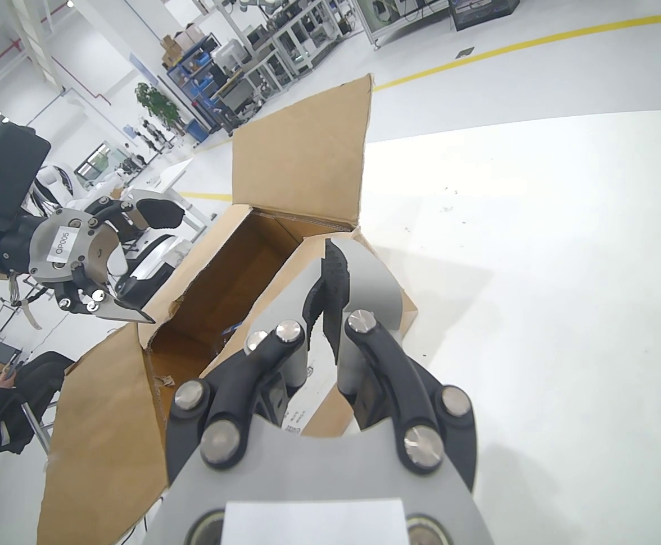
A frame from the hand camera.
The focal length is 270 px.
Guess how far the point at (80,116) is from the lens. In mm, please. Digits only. 4631
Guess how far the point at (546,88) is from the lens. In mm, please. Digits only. 1216
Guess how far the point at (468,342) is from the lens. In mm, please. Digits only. 279
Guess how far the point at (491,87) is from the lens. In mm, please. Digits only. 1452
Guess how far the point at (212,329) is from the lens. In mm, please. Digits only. 427
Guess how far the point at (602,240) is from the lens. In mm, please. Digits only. 255
